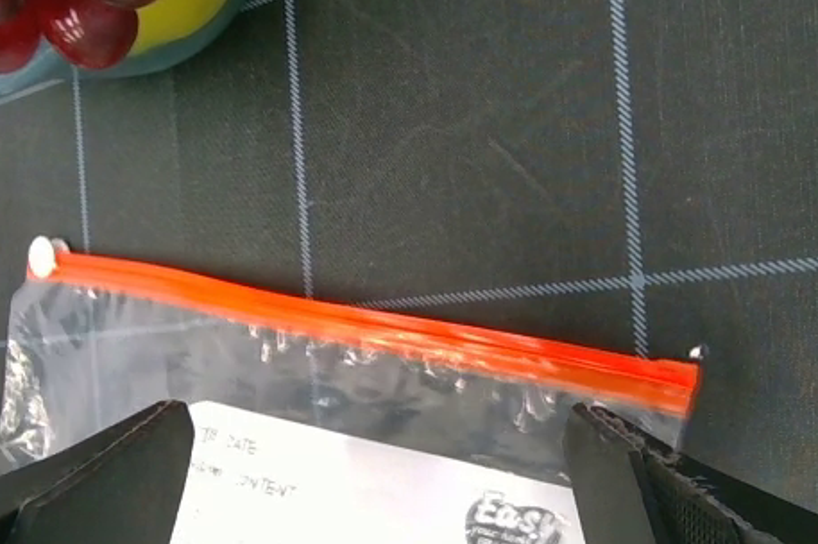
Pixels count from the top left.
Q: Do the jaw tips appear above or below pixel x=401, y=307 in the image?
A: In the image, the jaw tips are below pixel x=401, y=307.
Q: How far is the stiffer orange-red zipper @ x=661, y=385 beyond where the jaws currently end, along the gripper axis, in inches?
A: About 0.9 inches.
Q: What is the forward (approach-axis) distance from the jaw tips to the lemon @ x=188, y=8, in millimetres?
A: 128 millimetres in the pointing direction.
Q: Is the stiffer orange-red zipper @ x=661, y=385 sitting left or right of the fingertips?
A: That's right.
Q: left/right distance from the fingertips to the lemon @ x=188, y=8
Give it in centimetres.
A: From here, 5.8 centimetres to the left.
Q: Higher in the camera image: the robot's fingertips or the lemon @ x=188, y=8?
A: In the camera image, the lemon @ x=188, y=8 appears higher than the robot's fingertips.
